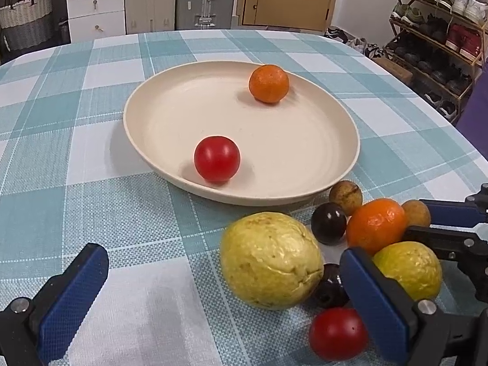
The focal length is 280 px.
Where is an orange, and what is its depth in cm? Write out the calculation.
Location: (268, 83)
Edges: (254, 70), (283, 98)
Span in pixels = √((283 - 254)² + (98 - 70)²) = 40 px
Actual span ≈ 4.6 cm
Distance from the camera = focal length × actual span / span in pixels = 280 × 4.6 / 40 = 32.2 cm
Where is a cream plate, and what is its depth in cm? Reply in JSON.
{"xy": [158, 104], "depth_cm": 29.1}
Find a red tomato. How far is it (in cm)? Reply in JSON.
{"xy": [337, 333], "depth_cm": 11.9}
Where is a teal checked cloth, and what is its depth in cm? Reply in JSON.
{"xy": [49, 153], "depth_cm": 23.7}
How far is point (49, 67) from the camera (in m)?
0.381
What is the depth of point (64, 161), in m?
0.231
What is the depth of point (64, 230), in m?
0.180
